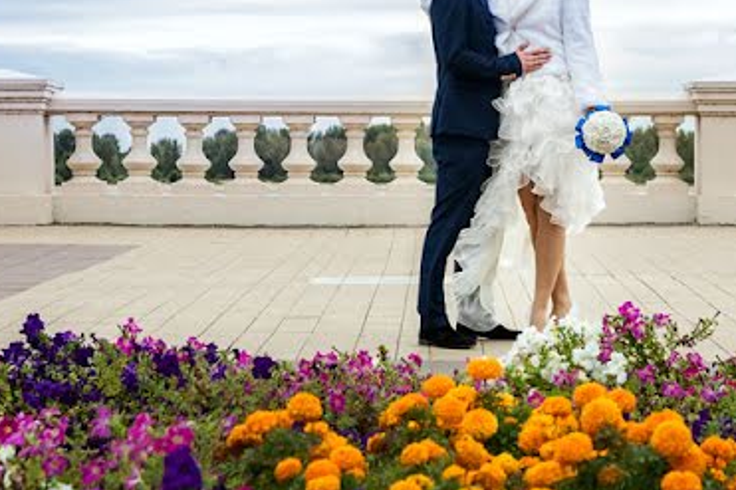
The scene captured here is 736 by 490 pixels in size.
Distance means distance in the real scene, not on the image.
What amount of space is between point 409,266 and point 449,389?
279 inches

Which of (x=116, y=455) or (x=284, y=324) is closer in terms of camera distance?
(x=116, y=455)

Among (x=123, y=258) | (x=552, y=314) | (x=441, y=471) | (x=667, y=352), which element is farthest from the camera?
(x=123, y=258)

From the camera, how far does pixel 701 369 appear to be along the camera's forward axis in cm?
576

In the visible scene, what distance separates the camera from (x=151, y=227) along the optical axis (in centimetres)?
1595

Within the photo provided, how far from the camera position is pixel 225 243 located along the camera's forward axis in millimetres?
14188

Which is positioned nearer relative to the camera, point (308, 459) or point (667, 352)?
point (308, 459)

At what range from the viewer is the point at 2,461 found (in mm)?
4240

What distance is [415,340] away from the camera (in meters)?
7.80

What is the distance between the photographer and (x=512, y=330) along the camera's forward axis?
8024 millimetres

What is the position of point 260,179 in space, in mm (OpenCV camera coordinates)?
(-1239, -768, 16407)

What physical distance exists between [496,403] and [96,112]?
1208 cm

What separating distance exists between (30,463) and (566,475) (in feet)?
5.26

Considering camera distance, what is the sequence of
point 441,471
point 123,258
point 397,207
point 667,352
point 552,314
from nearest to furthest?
point 441,471
point 667,352
point 552,314
point 123,258
point 397,207

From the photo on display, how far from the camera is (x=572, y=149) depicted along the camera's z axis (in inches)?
285

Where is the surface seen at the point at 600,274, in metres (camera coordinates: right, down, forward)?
(1.85, 0.24, 10.87)

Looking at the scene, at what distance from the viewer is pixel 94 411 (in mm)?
5487

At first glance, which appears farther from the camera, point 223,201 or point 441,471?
point 223,201

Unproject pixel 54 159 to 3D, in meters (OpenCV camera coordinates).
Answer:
(-3.58, -0.98, 16.37)

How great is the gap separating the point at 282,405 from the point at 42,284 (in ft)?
18.6

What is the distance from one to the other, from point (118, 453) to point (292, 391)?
1.59 m

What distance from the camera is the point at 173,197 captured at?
52.6ft

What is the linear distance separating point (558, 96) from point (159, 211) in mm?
9392
